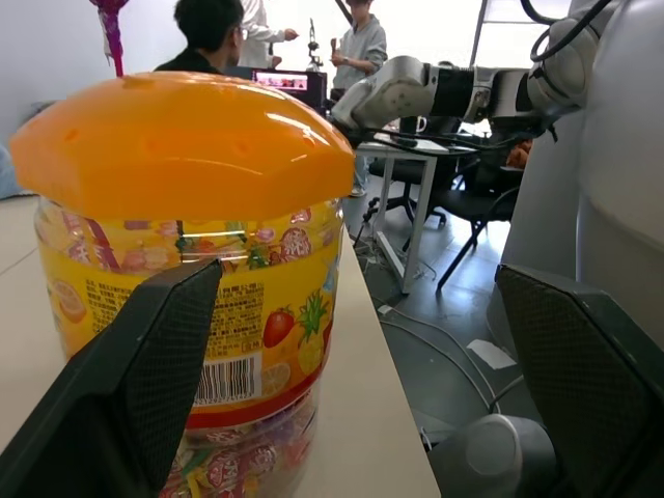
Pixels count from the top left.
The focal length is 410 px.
Query: From where this photo was taken, how far away is the point at (326, 322)?
1) 15.9 inches
2) 7.4 inches
Result: 2)
Query: Determine whether the point at (150, 446) is positioned farther from the camera than the point at (267, 130).
1) Yes
2) No
Result: 2)
Query: Between the point at (326, 322) and the point at (150, 446), how far is it?
1) 9.6 inches
2) 5.0 inches
Result: 2)
Query: Is the point at (167, 398) less than 6 inches from the camera?
1) No
2) Yes
Result: 2)
Query: What is the direct line distance between the point at (634, 362) and the point at (156, 468)?
1) 3.0 inches
2) 1.9 inches
Result: 1)
Query: Do you think the point at (311, 452) or the point at (634, 362) is closer to the camera?
1) the point at (311, 452)
2) the point at (634, 362)
Result: 2)
Query: how far away is the point at (156, 468) from the camera in this shot
1) 2.6 inches
2) 1.7 inches
Result: 1)
